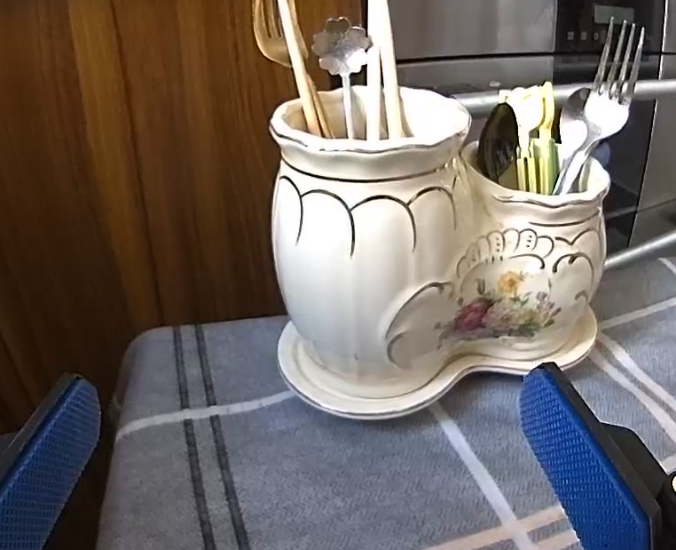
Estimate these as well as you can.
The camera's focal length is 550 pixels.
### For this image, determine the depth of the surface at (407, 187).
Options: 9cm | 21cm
21cm

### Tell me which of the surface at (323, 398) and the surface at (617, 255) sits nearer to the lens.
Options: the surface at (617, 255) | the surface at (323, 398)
the surface at (323, 398)

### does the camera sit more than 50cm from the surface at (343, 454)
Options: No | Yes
No

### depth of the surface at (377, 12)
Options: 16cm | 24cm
24cm

